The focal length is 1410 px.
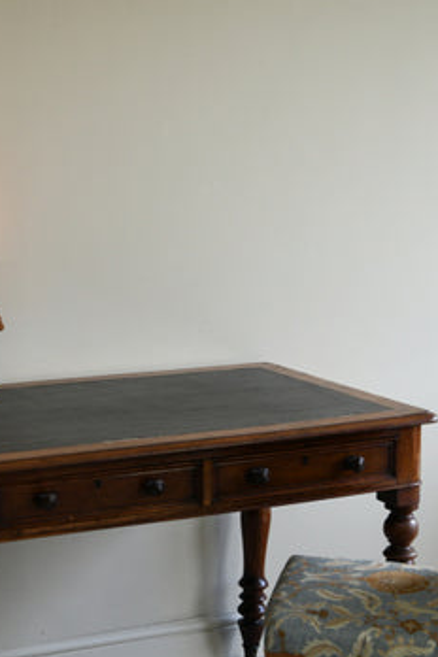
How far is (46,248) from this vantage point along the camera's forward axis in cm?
332

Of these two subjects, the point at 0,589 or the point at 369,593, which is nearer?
the point at 369,593

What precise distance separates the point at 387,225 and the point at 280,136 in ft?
1.33

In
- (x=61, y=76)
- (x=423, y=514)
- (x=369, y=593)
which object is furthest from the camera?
(x=423, y=514)

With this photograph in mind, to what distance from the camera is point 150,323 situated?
3473mm

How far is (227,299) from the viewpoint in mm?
3568

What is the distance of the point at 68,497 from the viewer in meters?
2.70

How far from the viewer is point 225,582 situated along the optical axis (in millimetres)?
3631

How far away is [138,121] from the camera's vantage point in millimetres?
3401

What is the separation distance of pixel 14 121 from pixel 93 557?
1076mm

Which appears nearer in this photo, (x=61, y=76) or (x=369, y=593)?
(x=369, y=593)

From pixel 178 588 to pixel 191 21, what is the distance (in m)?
1.41

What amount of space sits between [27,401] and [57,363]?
27 centimetres

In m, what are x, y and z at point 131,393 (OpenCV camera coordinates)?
(-0.20, 0.15, 3.21)

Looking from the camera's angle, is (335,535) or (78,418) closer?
(78,418)

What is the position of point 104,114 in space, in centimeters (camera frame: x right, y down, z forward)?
(-27, -51, 335)

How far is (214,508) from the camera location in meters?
2.86

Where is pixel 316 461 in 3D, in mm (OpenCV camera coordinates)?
(204, 280, 2968)

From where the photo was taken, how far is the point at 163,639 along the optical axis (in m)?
3.53

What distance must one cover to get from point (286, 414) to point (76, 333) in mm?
621

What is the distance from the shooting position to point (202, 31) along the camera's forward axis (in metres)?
3.46

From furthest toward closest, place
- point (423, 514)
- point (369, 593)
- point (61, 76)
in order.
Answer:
point (423, 514)
point (61, 76)
point (369, 593)

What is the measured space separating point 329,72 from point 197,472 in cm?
129
